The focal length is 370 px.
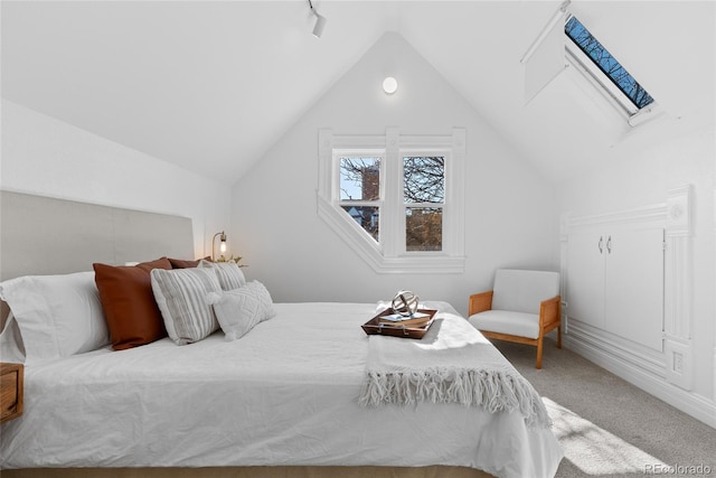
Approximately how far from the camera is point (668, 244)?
2535mm

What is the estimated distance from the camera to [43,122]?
1852mm

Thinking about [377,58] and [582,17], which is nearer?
[582,17]

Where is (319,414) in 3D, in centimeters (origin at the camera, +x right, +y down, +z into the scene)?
(-14, 66, 138)

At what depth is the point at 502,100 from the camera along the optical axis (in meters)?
3.65

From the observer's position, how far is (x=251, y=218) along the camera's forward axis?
418 centimetres

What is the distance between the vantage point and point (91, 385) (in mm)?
1380

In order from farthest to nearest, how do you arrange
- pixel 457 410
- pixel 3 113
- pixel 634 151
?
pixel 634 151 > pixel 3 113 > pixel 457 410

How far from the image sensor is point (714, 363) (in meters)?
2.21

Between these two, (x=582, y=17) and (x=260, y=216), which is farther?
(x=260, y=216)

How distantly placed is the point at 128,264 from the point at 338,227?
223 cm

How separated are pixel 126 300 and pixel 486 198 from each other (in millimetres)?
3579

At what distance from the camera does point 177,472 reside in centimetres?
139

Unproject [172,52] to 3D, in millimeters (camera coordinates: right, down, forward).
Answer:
(-1062, -1071, 2109)

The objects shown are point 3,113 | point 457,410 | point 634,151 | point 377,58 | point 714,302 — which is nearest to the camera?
point 457,410

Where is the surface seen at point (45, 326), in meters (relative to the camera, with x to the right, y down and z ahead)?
(-1.30, 0.36, 1.53)

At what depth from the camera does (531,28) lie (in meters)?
2.81

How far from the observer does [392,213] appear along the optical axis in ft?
13.7

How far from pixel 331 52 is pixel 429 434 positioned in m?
3.26

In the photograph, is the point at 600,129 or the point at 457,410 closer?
the point at 457,410

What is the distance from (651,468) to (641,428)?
460 mm

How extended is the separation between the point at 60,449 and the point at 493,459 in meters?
1.57

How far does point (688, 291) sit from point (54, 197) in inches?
148
